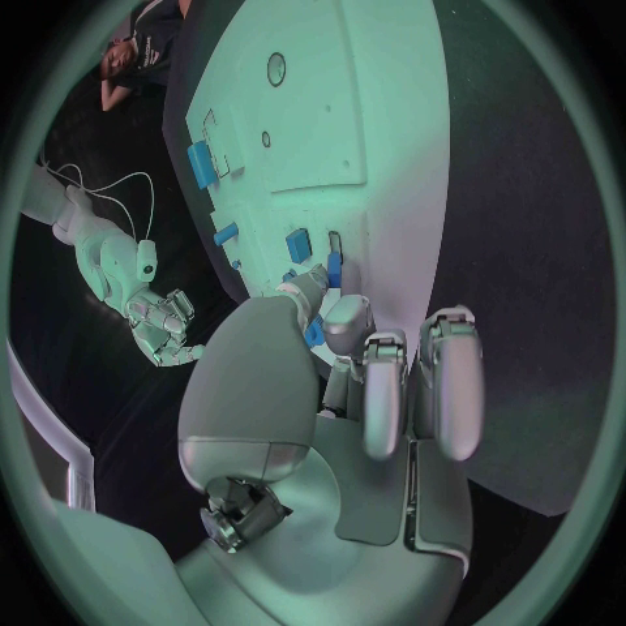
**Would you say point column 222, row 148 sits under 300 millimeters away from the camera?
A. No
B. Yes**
B. Yes

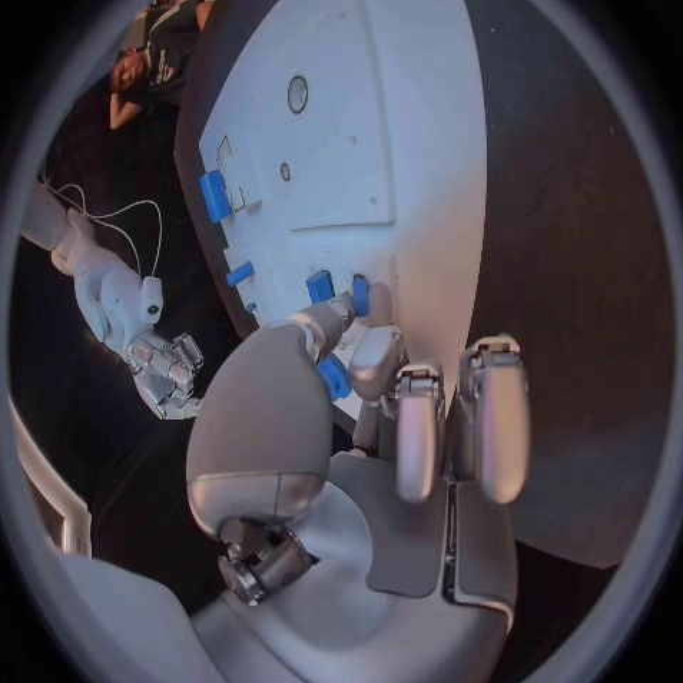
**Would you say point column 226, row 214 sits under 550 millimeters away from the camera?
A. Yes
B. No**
A. Yes

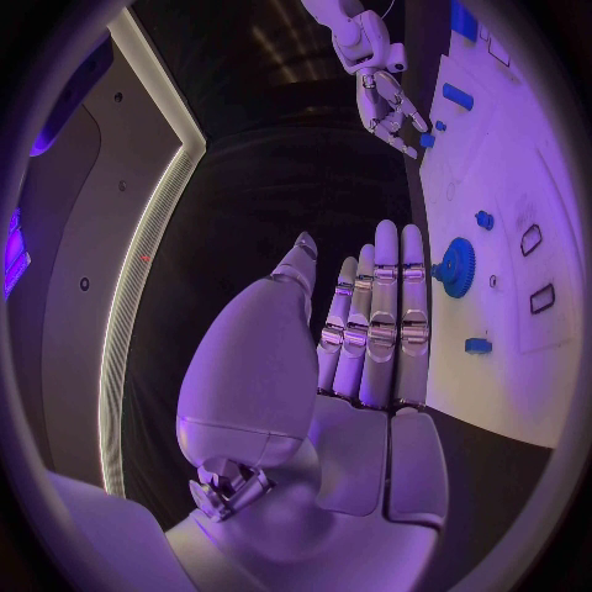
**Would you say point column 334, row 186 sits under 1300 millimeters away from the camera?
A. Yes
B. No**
A. Yes

